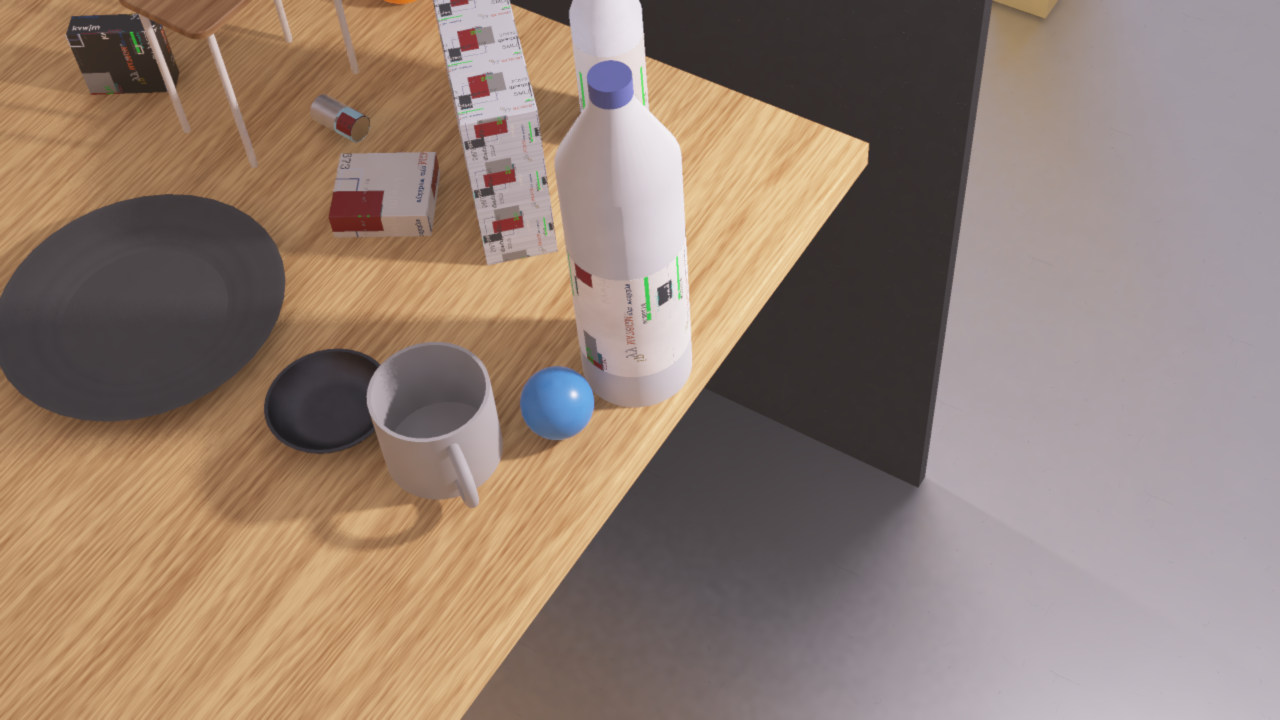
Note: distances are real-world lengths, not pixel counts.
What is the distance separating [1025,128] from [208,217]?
1557 mm

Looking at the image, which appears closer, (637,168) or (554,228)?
(637,168)

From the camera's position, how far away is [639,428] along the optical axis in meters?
1.308

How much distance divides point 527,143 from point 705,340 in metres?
0.212

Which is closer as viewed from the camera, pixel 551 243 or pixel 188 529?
pixel 188 529

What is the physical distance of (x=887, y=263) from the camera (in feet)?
6.376

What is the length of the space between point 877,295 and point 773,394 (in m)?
0.327

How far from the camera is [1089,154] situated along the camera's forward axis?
2.598m

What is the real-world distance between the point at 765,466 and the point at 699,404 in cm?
13.8

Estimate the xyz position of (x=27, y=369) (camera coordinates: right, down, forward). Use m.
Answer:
(-0.495, 0.008, 1.360)

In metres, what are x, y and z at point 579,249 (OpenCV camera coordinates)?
(-0.043, -0.078, 1.189)

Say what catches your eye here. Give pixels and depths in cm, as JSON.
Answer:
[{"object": "plate", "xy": [140, 307], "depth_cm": 140.7}]

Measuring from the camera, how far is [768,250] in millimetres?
1410

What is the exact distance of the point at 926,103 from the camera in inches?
67.76

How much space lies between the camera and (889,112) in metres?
1.761

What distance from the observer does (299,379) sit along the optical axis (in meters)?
1.342

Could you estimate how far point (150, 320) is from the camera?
1.397 meters

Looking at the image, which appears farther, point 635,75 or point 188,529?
point 635,75
